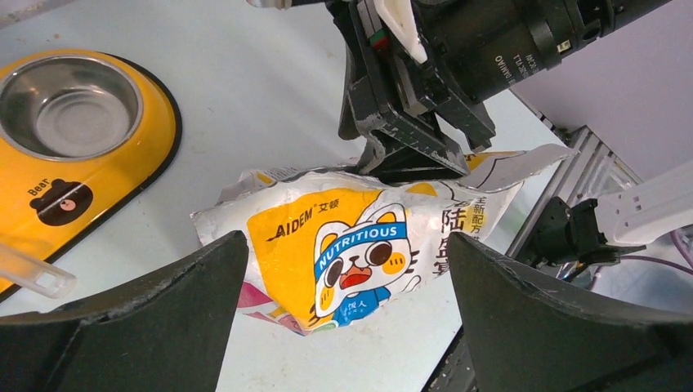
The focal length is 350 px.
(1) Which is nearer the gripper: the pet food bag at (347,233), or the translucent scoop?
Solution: pet food bag
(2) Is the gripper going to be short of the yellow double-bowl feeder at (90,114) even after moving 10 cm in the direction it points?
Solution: yes
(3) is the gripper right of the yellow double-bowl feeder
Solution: yes
